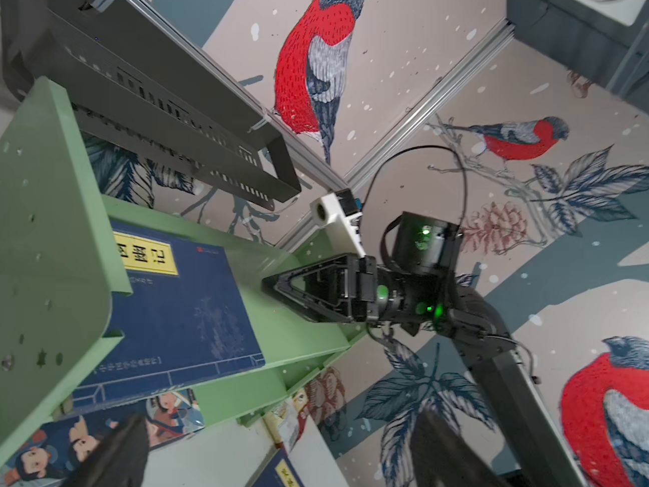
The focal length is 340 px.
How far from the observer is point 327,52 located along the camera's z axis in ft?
1.98

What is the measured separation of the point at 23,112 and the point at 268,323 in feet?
1.02

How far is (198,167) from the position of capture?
386 millimetres

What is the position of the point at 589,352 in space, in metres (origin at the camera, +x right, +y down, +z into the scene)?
(0.499, 0.193, 0.734)

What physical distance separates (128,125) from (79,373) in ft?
0.71

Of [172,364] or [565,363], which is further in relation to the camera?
[565,363]

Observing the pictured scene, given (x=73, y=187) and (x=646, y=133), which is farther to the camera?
(x=646, y=133)

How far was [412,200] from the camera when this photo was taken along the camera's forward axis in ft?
2.96

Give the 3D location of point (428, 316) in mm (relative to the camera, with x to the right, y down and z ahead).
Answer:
(120, 80, 428)

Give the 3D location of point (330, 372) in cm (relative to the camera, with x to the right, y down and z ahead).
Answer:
(0.7, 32.5, 94.1)

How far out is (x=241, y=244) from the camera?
50.3 cm

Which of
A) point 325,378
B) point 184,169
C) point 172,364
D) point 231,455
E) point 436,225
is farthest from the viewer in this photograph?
point 325,378

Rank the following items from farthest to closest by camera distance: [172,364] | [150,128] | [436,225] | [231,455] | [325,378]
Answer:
1. [325,378]
2. [231,455]
3. [436,225]
4. [150,128]
5. [172,364]

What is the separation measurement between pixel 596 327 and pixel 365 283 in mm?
612

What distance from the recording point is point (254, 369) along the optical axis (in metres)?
0.31

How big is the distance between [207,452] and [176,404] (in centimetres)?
23.8

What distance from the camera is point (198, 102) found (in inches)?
17.78

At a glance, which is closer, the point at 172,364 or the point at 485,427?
the point at 172,364

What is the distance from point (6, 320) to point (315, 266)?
25.1 cm

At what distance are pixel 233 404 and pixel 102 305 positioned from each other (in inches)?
16.26

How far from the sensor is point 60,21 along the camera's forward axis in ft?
0.94

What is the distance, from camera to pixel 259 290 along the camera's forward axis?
45.7 centimetres

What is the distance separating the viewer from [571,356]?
2.443ft
